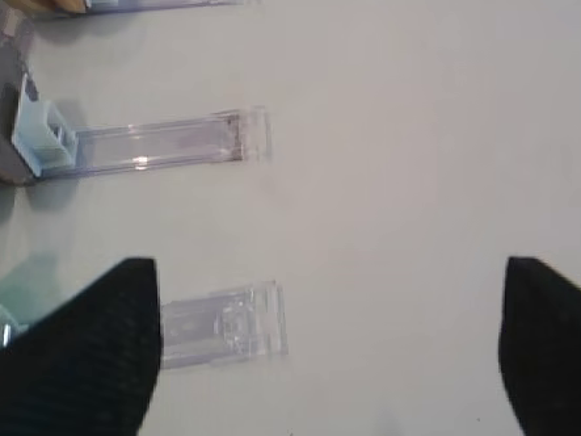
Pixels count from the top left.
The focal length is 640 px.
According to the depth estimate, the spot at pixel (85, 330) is 9.4 cm from the camera.
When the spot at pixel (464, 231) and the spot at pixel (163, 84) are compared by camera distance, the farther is the spot at pixel (163, 84).
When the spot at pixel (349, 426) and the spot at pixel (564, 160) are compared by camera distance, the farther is the spot at pixel (564, 160).
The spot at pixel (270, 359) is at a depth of 32.5 cm.
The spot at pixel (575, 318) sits 9.2 cm from the camera.
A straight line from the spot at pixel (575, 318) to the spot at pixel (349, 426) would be 22.9 cm long.
